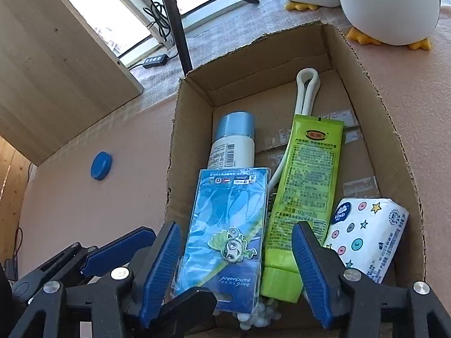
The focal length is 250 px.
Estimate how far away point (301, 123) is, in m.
0.204
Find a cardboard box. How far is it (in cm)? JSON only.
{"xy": [254, 79], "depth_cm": 25.9}
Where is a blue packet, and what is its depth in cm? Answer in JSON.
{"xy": [221, 257], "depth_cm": 15.8}
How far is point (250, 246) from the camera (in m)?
0.158
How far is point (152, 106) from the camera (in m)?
0.373
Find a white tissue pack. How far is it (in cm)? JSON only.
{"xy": [365, 228], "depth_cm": 11.9}
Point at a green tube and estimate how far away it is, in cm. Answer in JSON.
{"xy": [310, 172], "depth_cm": 17.9}
